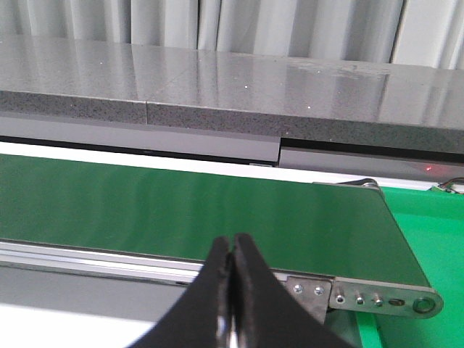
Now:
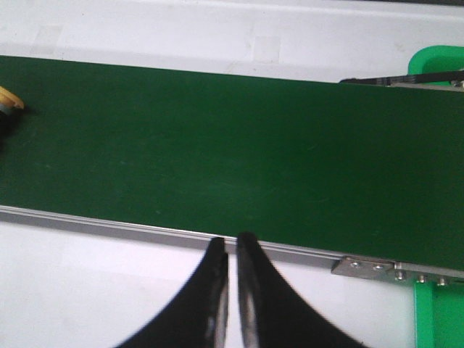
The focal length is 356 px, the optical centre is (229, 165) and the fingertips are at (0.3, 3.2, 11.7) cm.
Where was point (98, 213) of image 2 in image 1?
[47, 240]
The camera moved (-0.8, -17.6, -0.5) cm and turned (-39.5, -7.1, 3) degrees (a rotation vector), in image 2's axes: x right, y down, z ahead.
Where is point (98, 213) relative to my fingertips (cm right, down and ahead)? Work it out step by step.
Same point in image 1: (47, 240)
Lens distortion: small
With the camera's turn undone = (47, 240) rotated by (39.5, 7.1, -3) degrees = (85, -9)
Disparity in y = -9 − 213 = -222 px
Pixels from centre = -9 − 165 = -174 px
Depth = (focal length × move down − pixels from centre × move ahead) / disparity = (356 × (-17.6) − (-174) × (-0.5)) / (-222) = (-6265.6 − 87) / (-222) = -6352.6 / (-222) = 28.6 cm
Right of the camera = (x − centre x) × depth / focal length = (98 − 229) × 28.6 / 356 = -10.5 cm
Down from the camera = (y − centre y) × depth / focal length = (213 − 165) × 28.6 / 356 = 3.9 cm
From the fingertips = (right, down, depth) − fingertips = (-10.5, 3.9, 28.6) − (0.3, 3.2, 11.7) = (-10.8, 0.7, 16.9) cm
If I closed now, would that point be between the fingertips? no
